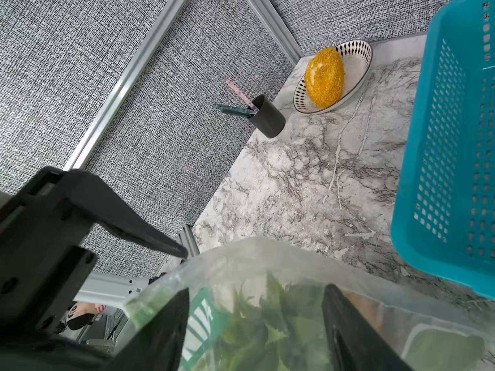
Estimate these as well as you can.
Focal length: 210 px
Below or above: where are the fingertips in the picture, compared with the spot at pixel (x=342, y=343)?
Above.
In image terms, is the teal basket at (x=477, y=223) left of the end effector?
No.
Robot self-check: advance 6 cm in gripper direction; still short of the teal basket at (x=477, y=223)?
Yes.
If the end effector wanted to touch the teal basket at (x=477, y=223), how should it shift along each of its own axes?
Right 26.4 cm, down 6.7 cm, forward 14.0 cm.
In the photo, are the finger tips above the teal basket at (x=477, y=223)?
No.
